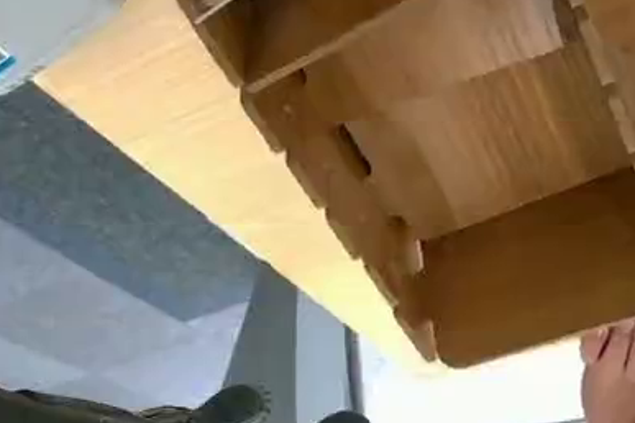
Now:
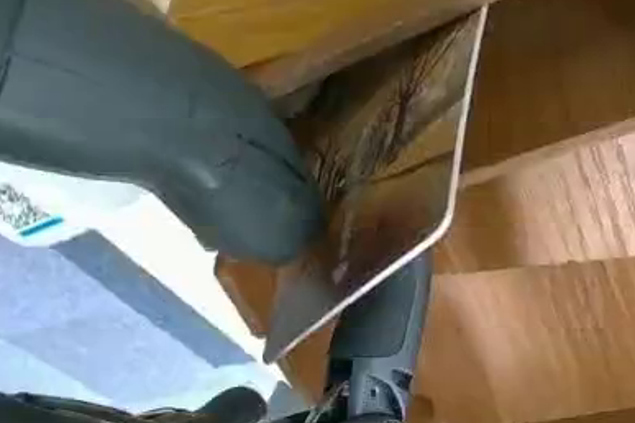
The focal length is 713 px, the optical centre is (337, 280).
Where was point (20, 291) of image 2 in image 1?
out of view
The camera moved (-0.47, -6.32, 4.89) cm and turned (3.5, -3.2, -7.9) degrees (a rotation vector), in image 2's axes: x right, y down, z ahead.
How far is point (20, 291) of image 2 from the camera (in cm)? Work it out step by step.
Match in image 1: out of view, so can't triangulate
Estimated depth ~ 190.8 cm
